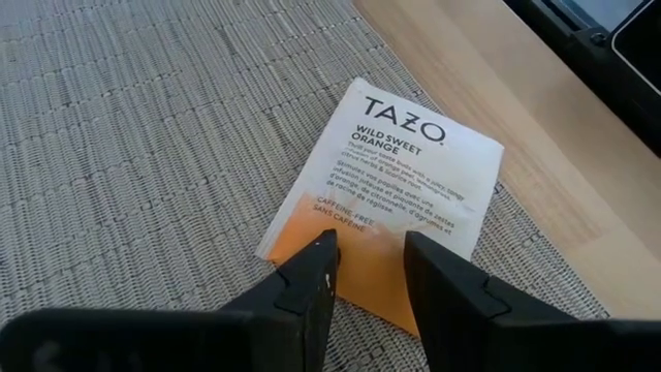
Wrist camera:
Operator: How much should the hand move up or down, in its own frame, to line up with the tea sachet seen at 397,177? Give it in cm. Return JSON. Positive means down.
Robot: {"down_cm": -2.1}
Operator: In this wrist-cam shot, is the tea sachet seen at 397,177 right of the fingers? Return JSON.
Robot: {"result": true}
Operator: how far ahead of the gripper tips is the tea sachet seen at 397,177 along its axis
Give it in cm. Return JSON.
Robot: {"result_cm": 0.9}
